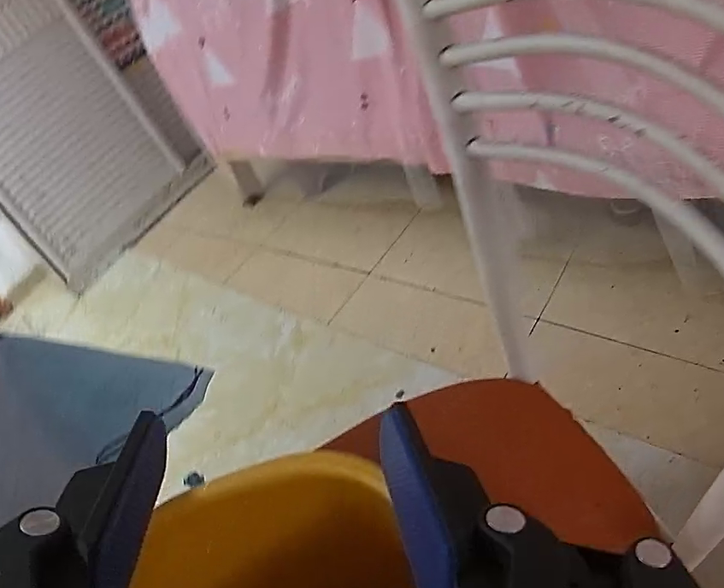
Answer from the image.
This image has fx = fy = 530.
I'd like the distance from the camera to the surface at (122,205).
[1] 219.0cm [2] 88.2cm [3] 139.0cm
1

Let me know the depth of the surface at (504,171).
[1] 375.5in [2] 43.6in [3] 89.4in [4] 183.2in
2

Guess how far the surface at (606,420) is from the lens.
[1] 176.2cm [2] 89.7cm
2

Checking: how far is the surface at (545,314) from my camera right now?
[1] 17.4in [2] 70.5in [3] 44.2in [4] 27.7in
3

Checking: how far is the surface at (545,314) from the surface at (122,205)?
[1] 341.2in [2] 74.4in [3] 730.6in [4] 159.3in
2

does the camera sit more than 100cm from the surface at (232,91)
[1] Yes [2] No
1

